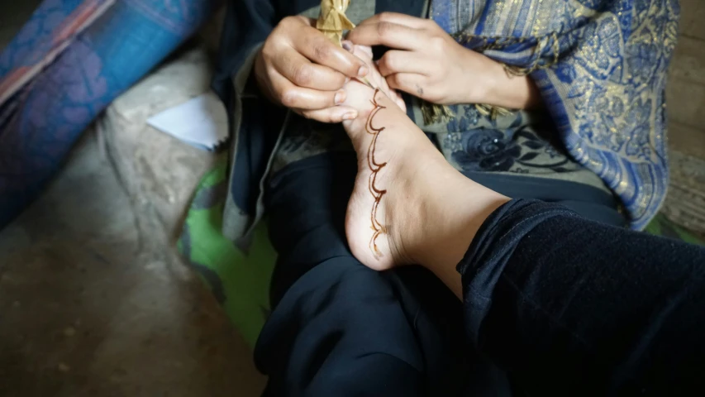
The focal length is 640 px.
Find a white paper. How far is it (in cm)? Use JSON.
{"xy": [195, 121], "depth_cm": 104.8}
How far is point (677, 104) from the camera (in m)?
0.89
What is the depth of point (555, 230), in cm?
45.1
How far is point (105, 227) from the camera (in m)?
1.14
